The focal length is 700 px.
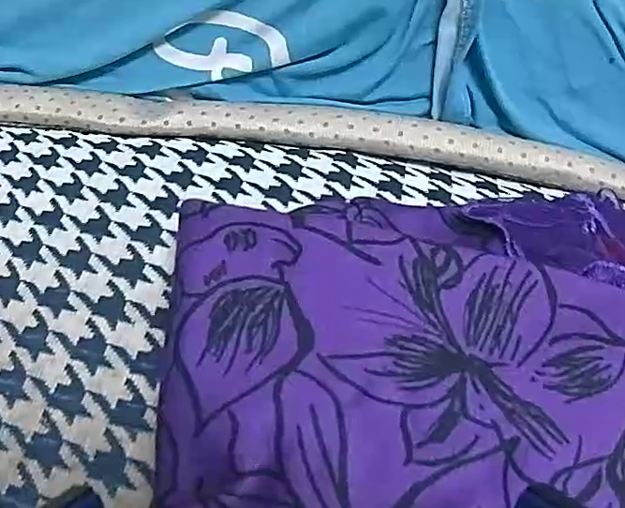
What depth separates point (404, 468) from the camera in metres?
0.205

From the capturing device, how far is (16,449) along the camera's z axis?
22.5 cm

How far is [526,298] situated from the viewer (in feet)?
0.823

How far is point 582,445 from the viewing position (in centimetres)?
22.1

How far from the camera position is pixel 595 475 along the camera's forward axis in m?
0.214

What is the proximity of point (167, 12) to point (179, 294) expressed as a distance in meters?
0.201

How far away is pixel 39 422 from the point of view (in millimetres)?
234

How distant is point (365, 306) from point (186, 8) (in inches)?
8.68

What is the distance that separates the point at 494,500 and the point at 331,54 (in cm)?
25.7

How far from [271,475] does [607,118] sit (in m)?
0.288

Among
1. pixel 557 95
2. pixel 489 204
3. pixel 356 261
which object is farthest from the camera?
pixel 557 95

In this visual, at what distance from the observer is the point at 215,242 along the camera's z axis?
257 millimetres

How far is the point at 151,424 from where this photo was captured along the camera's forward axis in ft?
0.784

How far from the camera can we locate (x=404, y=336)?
9.34 inches

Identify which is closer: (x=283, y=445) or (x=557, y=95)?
(x=283, y=445)

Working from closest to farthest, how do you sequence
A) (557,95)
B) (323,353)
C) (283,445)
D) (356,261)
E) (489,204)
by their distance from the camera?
(283,445) → (323,353) → (356,261) → (489,204) → (557,95)

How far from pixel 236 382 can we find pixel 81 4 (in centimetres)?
27.1

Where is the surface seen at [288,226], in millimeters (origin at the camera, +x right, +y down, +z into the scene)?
(-9, -10, 260)

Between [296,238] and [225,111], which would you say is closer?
[296,238]

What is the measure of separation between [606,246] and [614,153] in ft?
0.413

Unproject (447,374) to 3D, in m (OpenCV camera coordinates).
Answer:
(0.046, 0.040, 0.232)

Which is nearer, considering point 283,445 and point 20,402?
point 283,445

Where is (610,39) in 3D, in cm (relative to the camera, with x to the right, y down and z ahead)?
(16.3, -12.2, 35.1)
